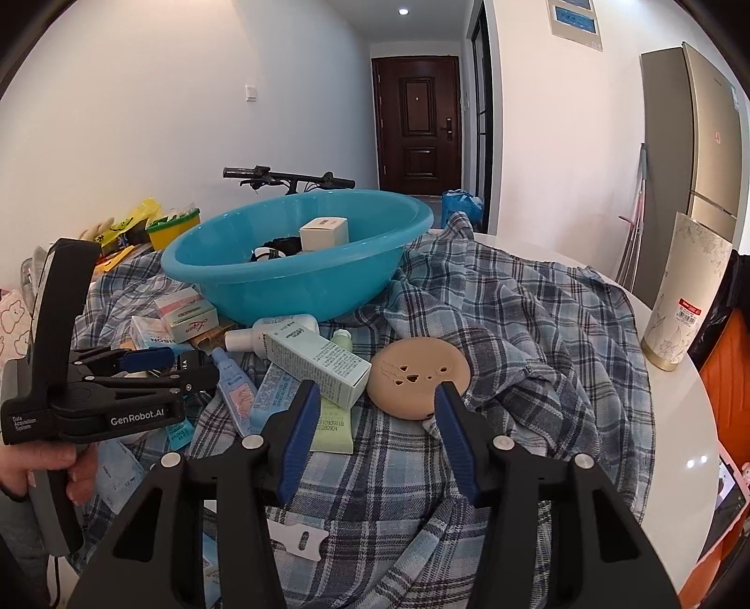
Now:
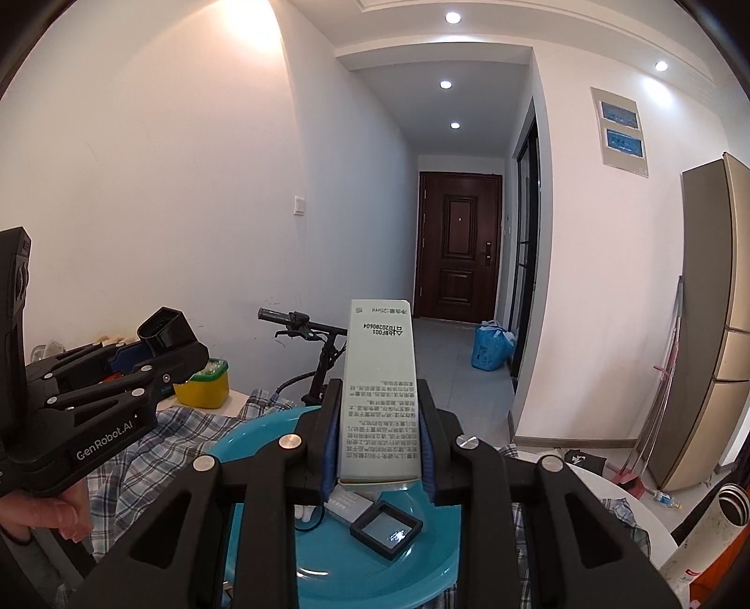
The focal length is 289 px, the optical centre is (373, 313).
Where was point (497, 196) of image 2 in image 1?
[454, 76]
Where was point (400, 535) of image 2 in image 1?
hidden
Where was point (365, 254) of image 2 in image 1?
[322, 133]
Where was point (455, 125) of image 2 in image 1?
[404, 12]
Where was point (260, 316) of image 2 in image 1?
[225, 175]
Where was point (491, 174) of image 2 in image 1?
[446, 55]
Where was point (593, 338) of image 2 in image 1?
[555, 190]
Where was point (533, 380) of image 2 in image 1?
[499, 228]
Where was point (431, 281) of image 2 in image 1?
[394, 159]
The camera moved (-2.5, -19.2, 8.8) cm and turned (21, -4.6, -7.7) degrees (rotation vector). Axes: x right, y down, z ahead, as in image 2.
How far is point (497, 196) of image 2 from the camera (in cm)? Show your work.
In image 1: (454, 76)
Lens distortion: too large to triangulate
Depth by eye ≈ 353.2 cm
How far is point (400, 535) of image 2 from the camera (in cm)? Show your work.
In image 1: hidden, so can't triangulate
Depth by eye ≈ 27.9 cm
